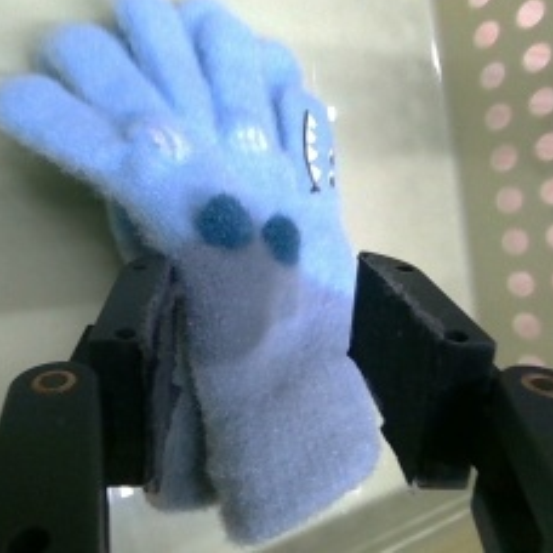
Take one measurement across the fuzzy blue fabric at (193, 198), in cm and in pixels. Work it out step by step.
Actual size ≈ 12.9 cm
Edge pixels: (116, 16), (324, 508)
Size in pixels = √((324 - 116)² + (508 - 16)²) = 534 px
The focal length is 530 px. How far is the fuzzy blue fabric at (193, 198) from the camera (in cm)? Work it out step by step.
Distance = focal length · actual size / size in pixels = 530 · 12.9 / 534 = 12.8 cm
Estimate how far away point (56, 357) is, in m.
0.135
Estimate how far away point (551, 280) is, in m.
0.177
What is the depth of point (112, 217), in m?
0.117
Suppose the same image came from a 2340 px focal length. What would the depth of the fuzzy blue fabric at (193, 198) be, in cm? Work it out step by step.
Distance = focal length · actual size / size in pixels = 2340 · 12.9 / 534 = 56.5 cm
